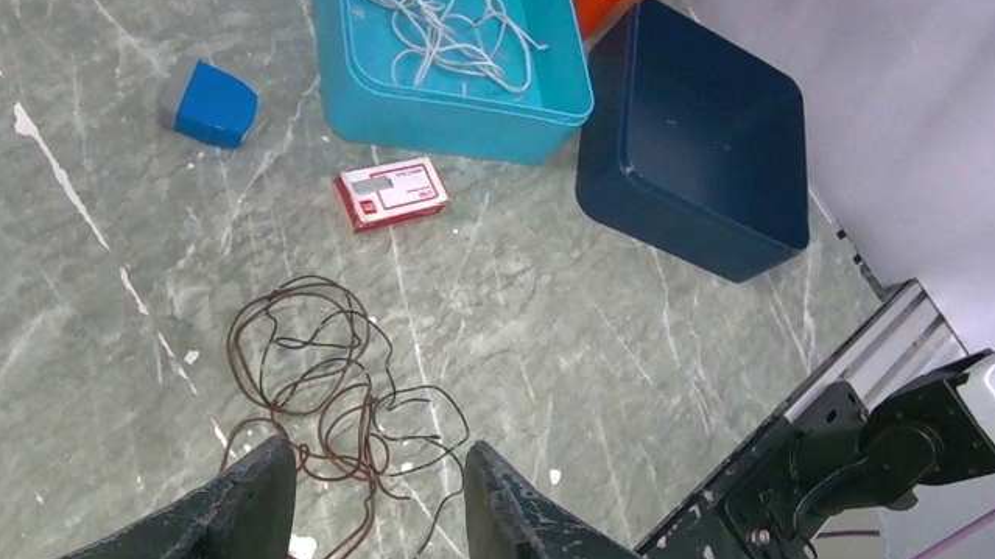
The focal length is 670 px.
**Should the hand be moved left or right to match up with the teal bin seen at (450, 116)? Use a full sentence.**
Aligning the TCP with the teal bin seen at (450, 116) requires a shift to the right.

**Distance the end effector must still advance to draw even with the teal bin seen at (450, 116) in cm? Round it. Use a full sentence.**
The remaining forward travel before the fingers are even with the teal bin seen at (450, 116) is 33 centimeters.

**How much space is there between your fingertips and the small red-and-white box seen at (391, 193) in cm? Round it. Use a full sentence.**
The distance separating the small red-and-white box from the fingertips is 32 centimeters.

